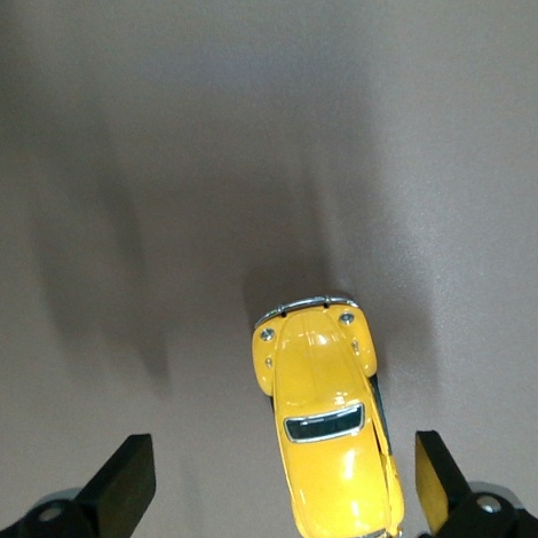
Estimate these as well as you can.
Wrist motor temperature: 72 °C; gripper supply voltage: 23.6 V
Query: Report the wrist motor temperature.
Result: The wrist motor temperature is 72 °C.
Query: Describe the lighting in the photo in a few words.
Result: Dim, with soft shadows.
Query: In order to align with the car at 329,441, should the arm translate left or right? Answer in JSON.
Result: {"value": "right"}
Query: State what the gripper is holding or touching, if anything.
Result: The gripper is not holding anything; its jaws are open on either side of a toy car.
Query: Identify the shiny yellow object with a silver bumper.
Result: It is a toy car shaped like a Beetle.
